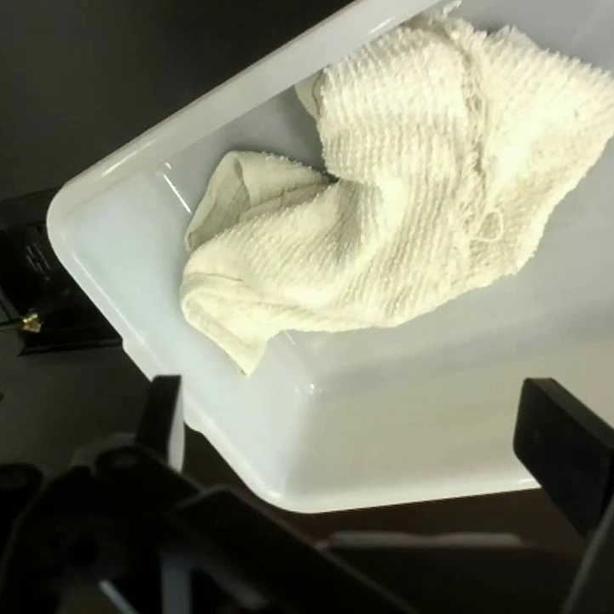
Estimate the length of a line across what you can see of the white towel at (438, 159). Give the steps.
Physical size ≈ 23.6 cm
Edge pixels: (181, 310), (596, 67)
Size in pixels = √((596 - 181)² + (310 - 67)²) = 481 px
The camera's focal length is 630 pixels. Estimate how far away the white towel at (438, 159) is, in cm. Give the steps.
Depth = focal length × physical size / size in pixels = 630 × 23.6 / 481 = 30.9 cm
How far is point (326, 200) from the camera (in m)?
0.327
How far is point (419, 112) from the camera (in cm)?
26.4
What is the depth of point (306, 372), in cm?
48.3
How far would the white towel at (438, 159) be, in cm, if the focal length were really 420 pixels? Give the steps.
Depth = focal length × physical size / size in pixels = 420 × 23.6 / 481 = 20.6 cm
